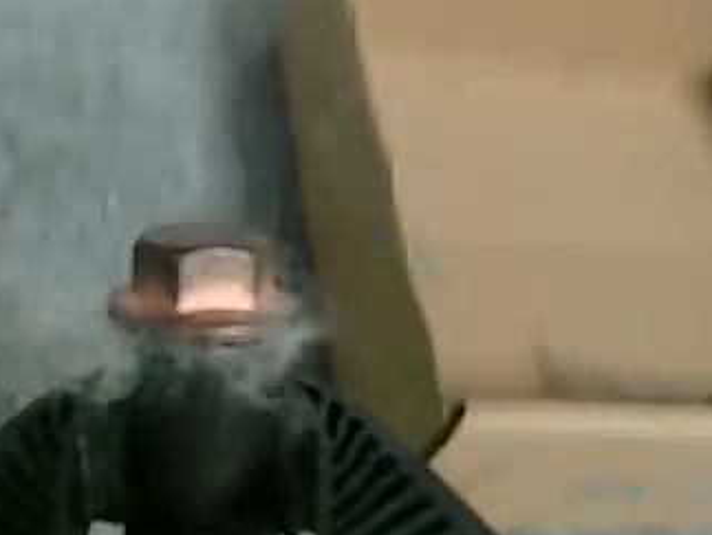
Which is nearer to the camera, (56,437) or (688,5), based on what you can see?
(56,437)

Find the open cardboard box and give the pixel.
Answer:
(563, 456)

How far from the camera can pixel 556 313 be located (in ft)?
0.87

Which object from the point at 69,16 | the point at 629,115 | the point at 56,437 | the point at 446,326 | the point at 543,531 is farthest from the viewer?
the point at 629,115

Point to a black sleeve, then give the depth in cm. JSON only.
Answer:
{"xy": [199, 522], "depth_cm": 11.5}

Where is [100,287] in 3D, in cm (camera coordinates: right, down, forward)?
(-5.9, 0.5, 22.6)

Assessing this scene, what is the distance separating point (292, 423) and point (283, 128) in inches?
6.68

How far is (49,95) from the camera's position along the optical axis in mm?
258

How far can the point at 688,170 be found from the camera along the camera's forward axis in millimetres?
317

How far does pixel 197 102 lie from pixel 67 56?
0.04m

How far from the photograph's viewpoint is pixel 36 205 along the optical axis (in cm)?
23.5

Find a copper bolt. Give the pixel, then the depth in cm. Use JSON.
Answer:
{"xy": [206, 278], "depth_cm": 11.4}

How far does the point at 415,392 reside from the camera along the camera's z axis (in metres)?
0.19

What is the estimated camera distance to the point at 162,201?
248 mm

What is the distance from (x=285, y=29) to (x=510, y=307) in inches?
4.15

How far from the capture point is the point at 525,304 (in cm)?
26.3

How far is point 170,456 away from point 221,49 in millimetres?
200

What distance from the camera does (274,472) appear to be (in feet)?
0.39

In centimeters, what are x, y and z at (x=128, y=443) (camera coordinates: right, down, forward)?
(-2.6, 2.1, 11.5)
